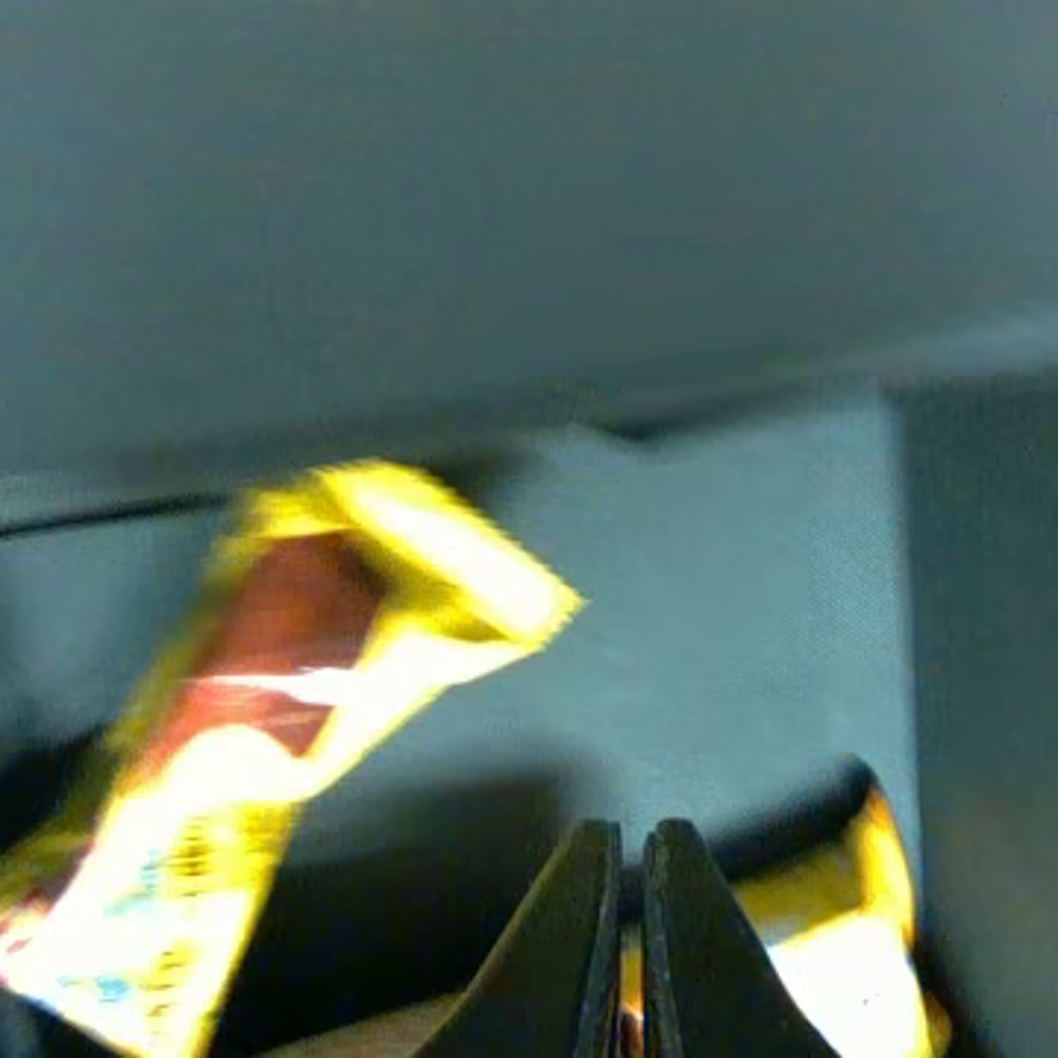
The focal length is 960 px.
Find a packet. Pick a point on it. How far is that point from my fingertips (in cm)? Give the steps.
Where the fingertips would meet: pixel (620, 868), depth ~ 9.5 cm
Packet: pixel (374, 601), depth ~ 15.1 cm
Forward = object depth - fingertip depth = 15.1 - 9.5 = 5.6 cm
Right of the fingertips ~ -3.9 cm
Down from the fingertips ~ -2.3 cm
Total distance = sqrt(forward**2 + right**2 + down**2) = sqrt(5.6**2 + (-3.9)**2 + (-2.3)**2) = 7.2 cm
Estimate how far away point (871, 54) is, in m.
0.110
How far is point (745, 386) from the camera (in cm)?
10.8
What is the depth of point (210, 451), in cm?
9.6
